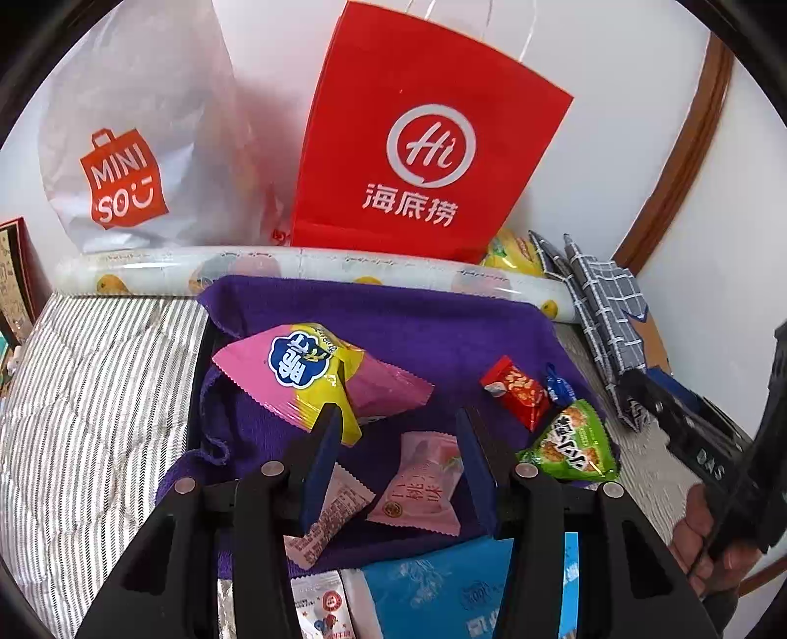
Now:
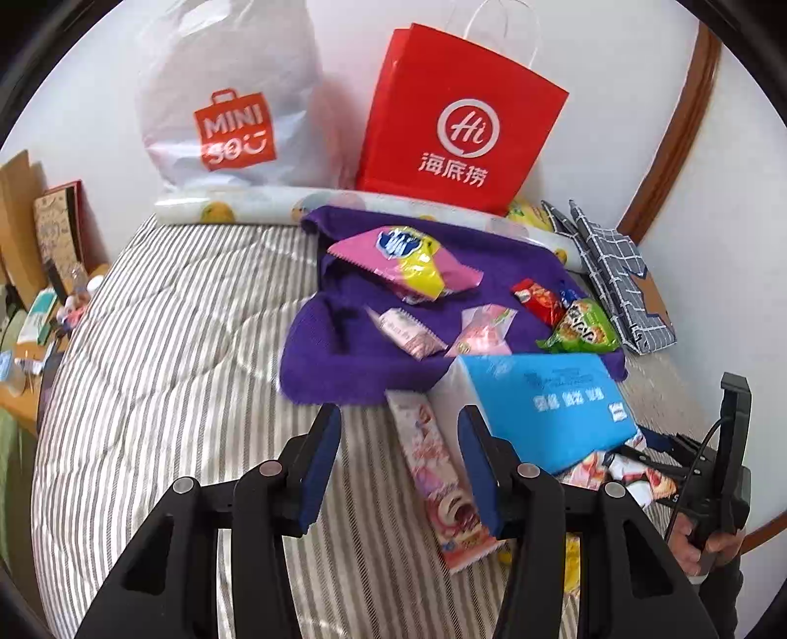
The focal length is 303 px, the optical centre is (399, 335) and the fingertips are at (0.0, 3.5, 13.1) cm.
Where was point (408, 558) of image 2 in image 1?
out of view
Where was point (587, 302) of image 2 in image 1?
[580, 407]
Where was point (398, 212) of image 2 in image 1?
[326, 276]
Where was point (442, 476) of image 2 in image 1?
out of view
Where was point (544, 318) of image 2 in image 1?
[522, 418]
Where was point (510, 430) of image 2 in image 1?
out of view
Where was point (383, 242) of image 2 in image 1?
[276, 357]
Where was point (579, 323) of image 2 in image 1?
[567, 444]
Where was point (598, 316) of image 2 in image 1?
[594, 430]
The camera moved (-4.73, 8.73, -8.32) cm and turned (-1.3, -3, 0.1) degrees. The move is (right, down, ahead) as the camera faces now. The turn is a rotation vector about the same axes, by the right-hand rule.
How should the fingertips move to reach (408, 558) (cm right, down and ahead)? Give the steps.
Same point in image 1: out of view, so can't triangulate
Estimated depth ≈ 14.2 cm
Right of the camera ≈ 0.5 cm
Down from the camera ≈ 13.1 cm
From the fingertips = (right, down, depth) − fingertips = (0.5, 13.1, 14.2) − (0.0, 3.5, 13.1) = (0.5, 9.6, 1.1) cm
Would closing now pinch that exact spot? no
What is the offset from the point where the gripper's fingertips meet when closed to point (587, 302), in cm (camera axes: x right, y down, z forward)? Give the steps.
Same point in image 1: (580, 407)
Lens distortion: too large to triangulate
Estimated depth ≈ 27.2 cm
Right of the camera ≈ 19.6 cm
Down from the camera ≈ -3.5 cm
From the fingertips = (right, down, depth) − fingertips = (19.6, -3.5, 27.2) − (0.0, 3.5, 13.1) = (19.6, -7.0, 14.1) cm
Would closing now pinch that exact spot? no
